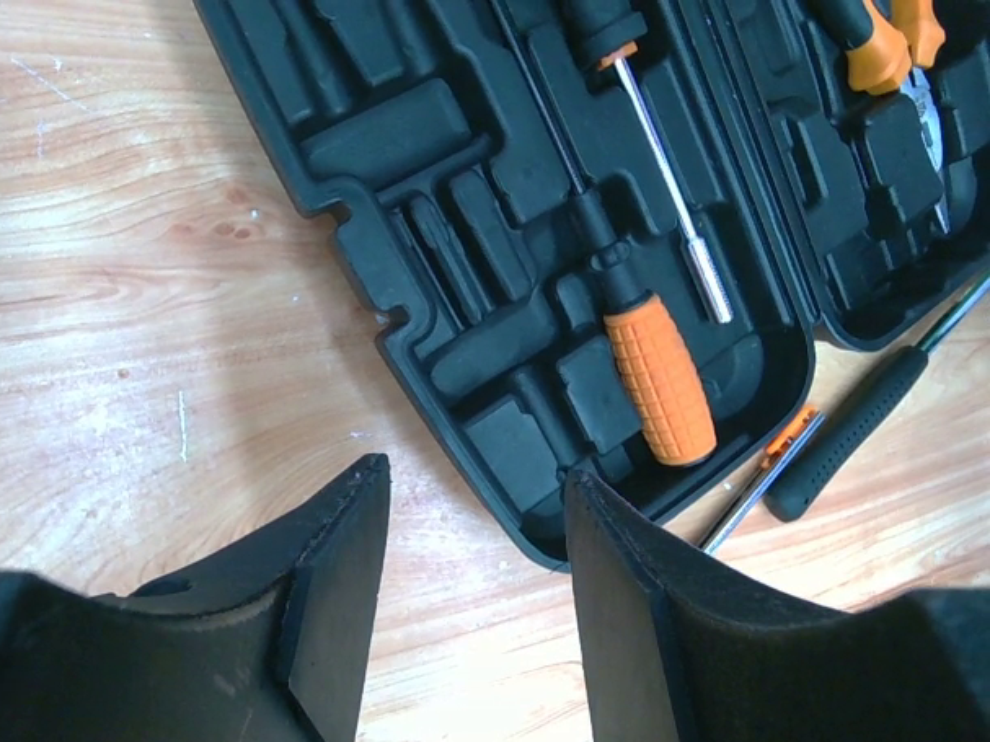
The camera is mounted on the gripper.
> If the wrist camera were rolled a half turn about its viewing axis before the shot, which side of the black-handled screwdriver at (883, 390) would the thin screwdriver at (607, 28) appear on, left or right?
Right.
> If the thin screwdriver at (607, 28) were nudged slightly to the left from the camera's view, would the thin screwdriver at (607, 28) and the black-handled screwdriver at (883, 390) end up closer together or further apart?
Further apart.
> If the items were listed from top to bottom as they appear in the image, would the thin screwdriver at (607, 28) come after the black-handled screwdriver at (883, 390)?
No.
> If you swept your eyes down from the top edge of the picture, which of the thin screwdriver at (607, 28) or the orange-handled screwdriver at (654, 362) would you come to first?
The thin screwdriver.
